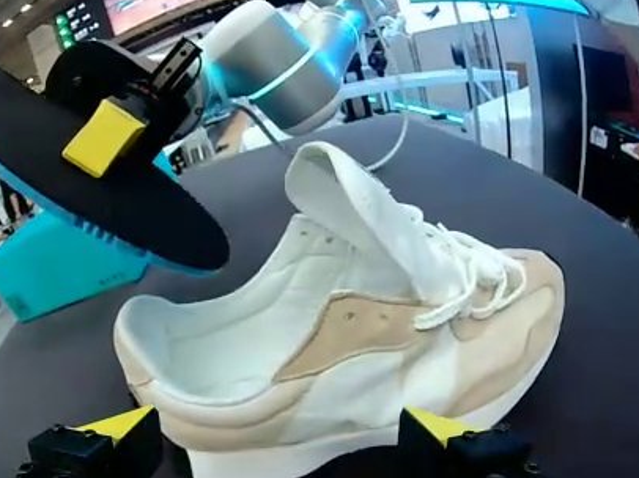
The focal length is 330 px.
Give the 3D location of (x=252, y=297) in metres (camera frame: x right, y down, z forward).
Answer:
(-0.039, 0.034, 0.191)

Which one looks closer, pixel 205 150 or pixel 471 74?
pixel 471 74

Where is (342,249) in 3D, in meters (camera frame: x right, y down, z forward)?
(0.013, 0.006, 0.189)

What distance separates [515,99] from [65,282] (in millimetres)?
2365

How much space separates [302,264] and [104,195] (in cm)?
11.4

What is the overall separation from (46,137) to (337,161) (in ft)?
0.405

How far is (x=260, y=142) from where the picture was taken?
1311 millimetres

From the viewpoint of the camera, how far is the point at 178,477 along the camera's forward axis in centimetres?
16.7

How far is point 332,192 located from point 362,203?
0.052 metres

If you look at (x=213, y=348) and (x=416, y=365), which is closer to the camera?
(x=416, y=365)

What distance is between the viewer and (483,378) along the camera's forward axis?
0.484ft

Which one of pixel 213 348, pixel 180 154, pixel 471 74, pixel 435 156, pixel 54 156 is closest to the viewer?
pixel 54 156

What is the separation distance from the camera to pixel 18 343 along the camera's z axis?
35.7cm

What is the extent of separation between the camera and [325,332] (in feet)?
0.401

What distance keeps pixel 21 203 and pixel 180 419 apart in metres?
5.080

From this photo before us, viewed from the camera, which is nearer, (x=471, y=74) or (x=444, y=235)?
(x=444, y=235)

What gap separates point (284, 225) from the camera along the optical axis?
46.8cm

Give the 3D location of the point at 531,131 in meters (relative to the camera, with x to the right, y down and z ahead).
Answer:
(1.286, -0.691, 1.649)

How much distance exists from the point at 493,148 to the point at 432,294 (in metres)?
2.055

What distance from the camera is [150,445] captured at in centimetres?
7.9

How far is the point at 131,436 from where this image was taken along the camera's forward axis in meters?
0.069

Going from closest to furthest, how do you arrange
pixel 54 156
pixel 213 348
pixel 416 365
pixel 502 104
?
pixel 54 156
pixel 416 365
pixel 213 348
pixel 502 104

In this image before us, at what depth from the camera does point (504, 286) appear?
15.7 cm
